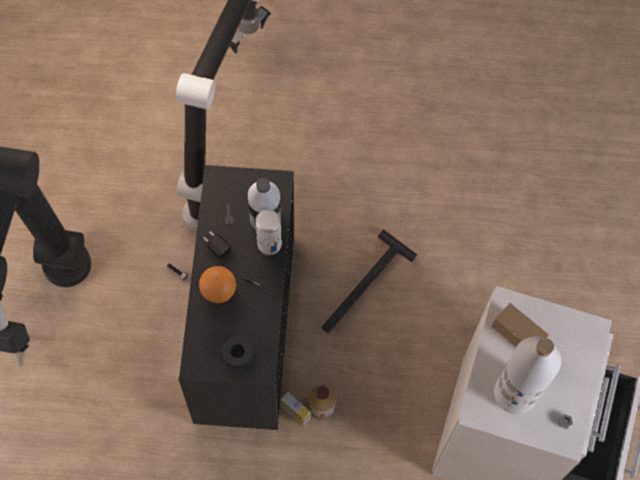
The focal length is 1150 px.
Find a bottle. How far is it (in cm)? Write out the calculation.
Pixel: (527, 375)
Opposite edges: (508, 362), (546, 387)
Apparent size = sqrt((546 - 508)^2 + (387 - 362)^2) = 45 px
True size ≈ 8.3 cm
Distance from the camera = focal length * true size / apparent size = 1150 * 8.3 / 45 = 212.1 cm
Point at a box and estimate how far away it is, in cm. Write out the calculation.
Pixel: (516, 326)
Opposite edges: (510, 341), (528, 319)
Apparent size = sqrt((528 - 510)^2 + (341 - 319)^2) = 28 px
True size ≈ 6.0 cm
Distance from the camera = focal length * true size / apparent size = 1150 * 6.0 / 28 = 246.4 cm
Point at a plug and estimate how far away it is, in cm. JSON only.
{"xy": [218, 245], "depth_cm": 256.0}
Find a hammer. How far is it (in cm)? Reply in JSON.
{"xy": [370, 276], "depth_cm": 294.9}
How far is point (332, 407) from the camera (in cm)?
276.0
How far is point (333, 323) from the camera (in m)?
2.899
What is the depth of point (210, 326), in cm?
251.2
